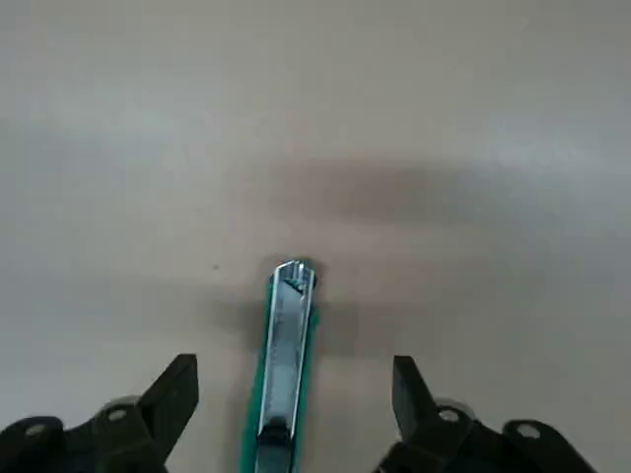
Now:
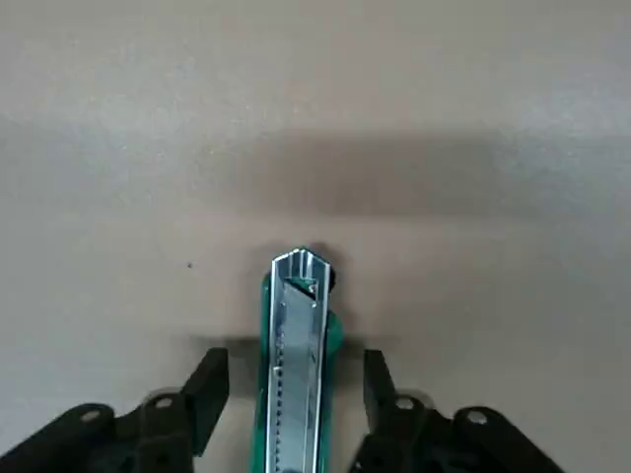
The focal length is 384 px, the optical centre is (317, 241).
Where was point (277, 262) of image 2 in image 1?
[279, 269]
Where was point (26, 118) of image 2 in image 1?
[106, 161]
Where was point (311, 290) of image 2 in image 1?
[300, 288]
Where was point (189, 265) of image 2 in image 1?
[214, 270]
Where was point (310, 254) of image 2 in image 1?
[301, 264]
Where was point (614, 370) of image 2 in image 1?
[506, 355]
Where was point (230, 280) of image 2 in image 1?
[242, 281]
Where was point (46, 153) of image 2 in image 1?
[118, 186]
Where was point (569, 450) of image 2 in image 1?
[476, 412]
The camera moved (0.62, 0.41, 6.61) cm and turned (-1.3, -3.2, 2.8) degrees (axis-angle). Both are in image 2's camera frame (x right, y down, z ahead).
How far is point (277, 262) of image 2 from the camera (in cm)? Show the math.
Match in image 1: (279, 269)
Lens distortion: small
Without the rotation = (279, 269) rotated by (1.3, 3.2, -2.8) degrees = (302, 261)
Parallax in x = 302 - 277 = 25 px
Pixels from centre = 302 - 317 = -15 px
Depth = (focal length * move right - pixels from centre * move ahead) / parallax = (384 * 0.62 - (-15) * 6.61) / 25 = (238.08 - (-99.15)) / 25 = 337.23 / 25 = 13.5 cm
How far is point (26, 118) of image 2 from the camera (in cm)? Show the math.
Match in image 1: (106, 161)
Lens distortion: small
Without the rotation = (106, 161) rotated by (1.3, 3.2, -2.8) degrees = (128, 164)
Parallax in x = 128 - 26 = 102 px
Pixels from centre = 128 - 317 = -189 px
Depth = (focal length * move right - pixels from centre * move ahead) / parallax = (384 * 0.62 - (-189) * 6.61) / 102 = (238.08 - (-1249.29)) / 102 = 1487.37 / 102 = 14.6 cm
